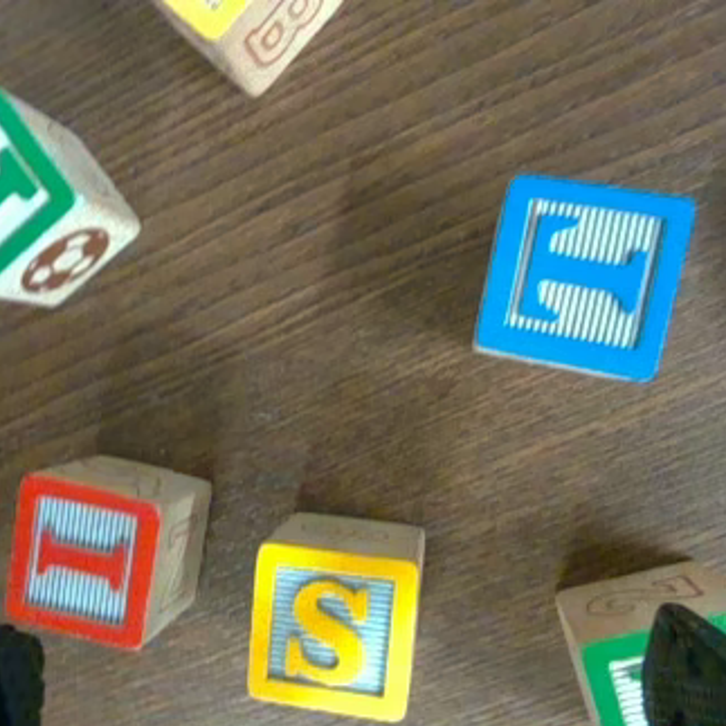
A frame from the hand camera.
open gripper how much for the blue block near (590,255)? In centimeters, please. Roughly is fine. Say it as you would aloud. three centimetres
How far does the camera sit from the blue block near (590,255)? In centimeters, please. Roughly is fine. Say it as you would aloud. twelve centimetres
